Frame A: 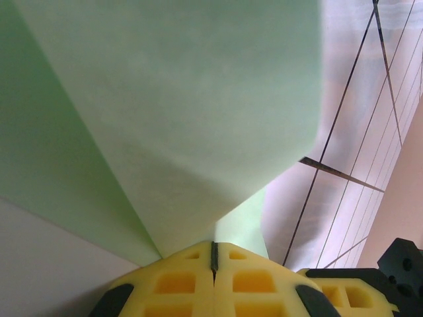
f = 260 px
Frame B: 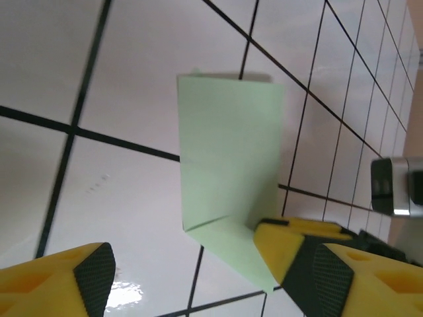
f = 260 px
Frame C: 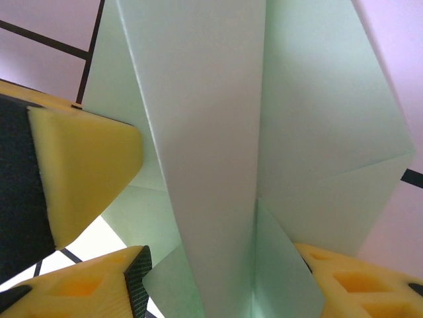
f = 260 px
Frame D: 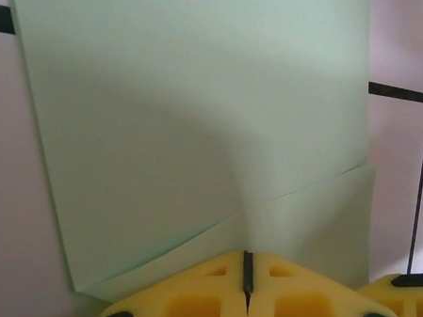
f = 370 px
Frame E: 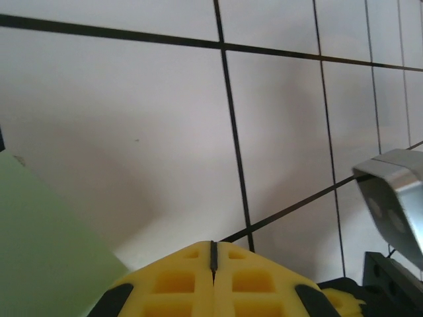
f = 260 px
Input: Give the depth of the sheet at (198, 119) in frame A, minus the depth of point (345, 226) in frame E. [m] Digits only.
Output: -0.147
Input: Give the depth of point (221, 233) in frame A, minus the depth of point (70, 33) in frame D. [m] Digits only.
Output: 0.034
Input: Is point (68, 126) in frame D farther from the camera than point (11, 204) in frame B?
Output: No
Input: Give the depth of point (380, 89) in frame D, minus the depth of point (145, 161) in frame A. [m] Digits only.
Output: 0.061
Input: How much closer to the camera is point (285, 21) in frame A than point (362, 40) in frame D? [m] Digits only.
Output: 0.022
